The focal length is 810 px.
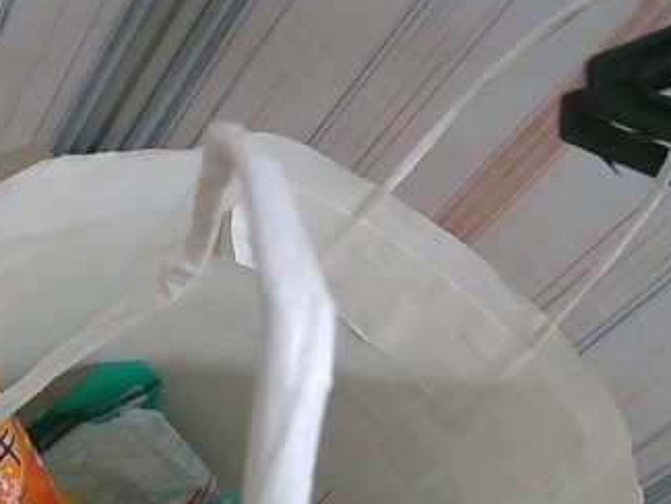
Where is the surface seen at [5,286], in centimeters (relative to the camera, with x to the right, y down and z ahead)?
(-9.3, 1.0, 21.8)

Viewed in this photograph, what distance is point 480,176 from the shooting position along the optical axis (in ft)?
1.824

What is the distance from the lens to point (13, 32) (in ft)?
1.565

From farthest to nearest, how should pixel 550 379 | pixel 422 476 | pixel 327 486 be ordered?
pixel 327 486, pixel 422 476, pixel 550 379

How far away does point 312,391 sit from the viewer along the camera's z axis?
0.258 ft

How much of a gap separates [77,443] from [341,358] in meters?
0.112

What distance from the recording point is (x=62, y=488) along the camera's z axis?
1.006ft

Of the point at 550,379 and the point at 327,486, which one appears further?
the point at 327,486

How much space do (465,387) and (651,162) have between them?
102 mm

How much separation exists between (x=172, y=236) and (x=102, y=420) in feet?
0.325

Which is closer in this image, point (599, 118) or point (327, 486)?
point (599, 118)

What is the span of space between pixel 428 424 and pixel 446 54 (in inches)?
12.10

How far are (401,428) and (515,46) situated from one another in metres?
0.300

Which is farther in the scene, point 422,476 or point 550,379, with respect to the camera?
point 422,476

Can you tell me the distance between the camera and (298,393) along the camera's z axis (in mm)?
78

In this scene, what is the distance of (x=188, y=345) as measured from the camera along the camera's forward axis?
0.317 metres

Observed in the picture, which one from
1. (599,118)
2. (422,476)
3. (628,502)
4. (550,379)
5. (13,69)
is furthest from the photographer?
(13,69)

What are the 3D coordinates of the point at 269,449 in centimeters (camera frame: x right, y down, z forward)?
(-0.6, 1.9, 7.7)

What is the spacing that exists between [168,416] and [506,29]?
330 mm

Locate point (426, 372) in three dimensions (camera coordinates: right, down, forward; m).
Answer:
(0.032, 0.044, 0.298)

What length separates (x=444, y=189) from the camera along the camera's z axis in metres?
0.567

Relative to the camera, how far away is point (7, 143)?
565mm

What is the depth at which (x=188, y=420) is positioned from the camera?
336mm
